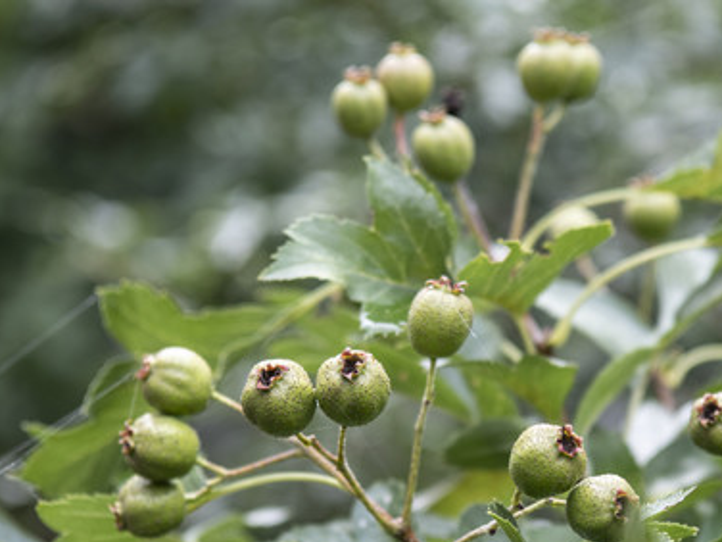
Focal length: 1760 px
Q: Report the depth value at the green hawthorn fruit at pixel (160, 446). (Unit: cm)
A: It's 29.4 cm away.
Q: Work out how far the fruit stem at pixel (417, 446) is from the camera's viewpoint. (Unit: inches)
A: 11.3 in, roughly.
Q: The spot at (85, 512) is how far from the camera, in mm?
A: Its depth is about 325 mm.
